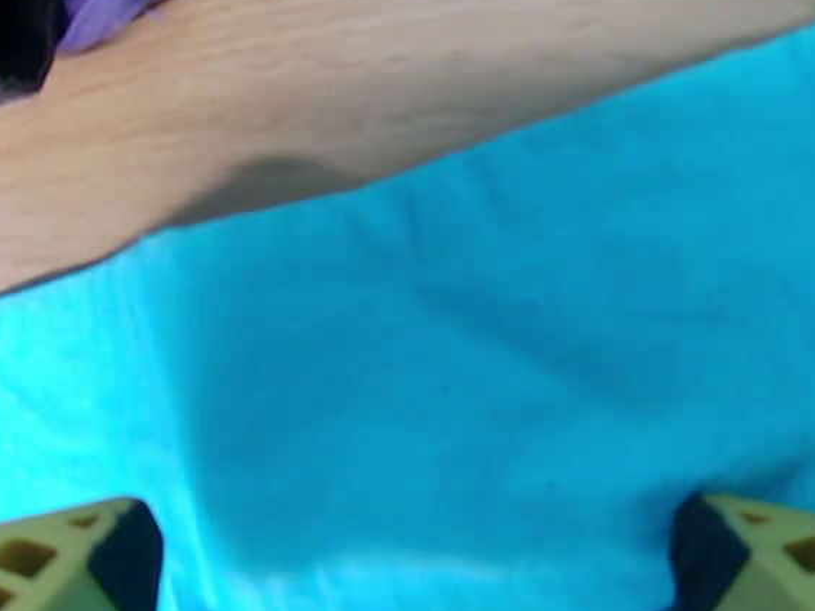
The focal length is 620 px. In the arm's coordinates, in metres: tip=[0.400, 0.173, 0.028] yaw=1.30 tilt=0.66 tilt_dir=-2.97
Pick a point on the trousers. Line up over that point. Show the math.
Trousers: pixel (550, 363)
Where the gripper would land: (456, 516)
Gap right in the image ≈ 0.016 m
Gap up in the image ≈ 0.028 m
Image right, in the arm's axes = (cos(yaw), sin(yaw)) = (cos(1.30), sin(1.30)) = (0.267, 0.964)
Image up, in the arm's axes = (-sin(yaw), cos(yaw)) = (-0.964, 0.267)
Move = gap right × image right + gap up × image up = 0.016 × (0.267, 0.964) + 0.028 × (-0.964, 0.267) = (-0.023, 0.023) m
Target = tip + move = (0.400, 0.173) + (-0.023, 0.023) = (0.377, 0.196) m
Distance to move = √((-0.023)² + 0.023²) = 0.033 m
Already lined up (within 0.02 m)? 0.033 ≥ 0.02, so no
